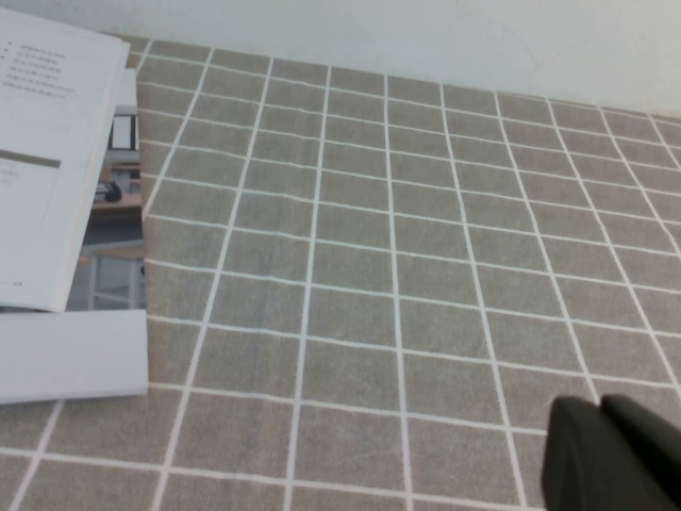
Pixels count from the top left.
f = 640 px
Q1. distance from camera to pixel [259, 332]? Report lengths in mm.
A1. I'd estimate 321 millimeters.

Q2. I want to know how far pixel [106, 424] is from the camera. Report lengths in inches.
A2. 10.6 inches, roughly.

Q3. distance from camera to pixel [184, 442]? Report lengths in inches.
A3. 10.6 inches from the camera.

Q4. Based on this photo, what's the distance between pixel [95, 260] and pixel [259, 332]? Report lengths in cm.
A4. I get 9.0 centimeters.

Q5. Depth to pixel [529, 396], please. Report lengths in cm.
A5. Pixel [529, 396] sits about 32.3 centimeters away.

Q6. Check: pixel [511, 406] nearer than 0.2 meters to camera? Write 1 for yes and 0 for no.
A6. 0

